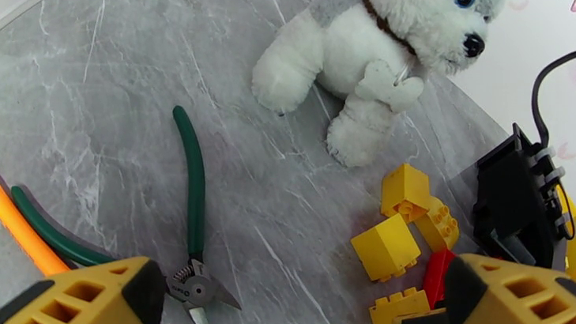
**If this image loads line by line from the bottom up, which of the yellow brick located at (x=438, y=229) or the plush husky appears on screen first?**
the yellow brick

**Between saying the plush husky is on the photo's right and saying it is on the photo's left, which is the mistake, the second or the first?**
the second

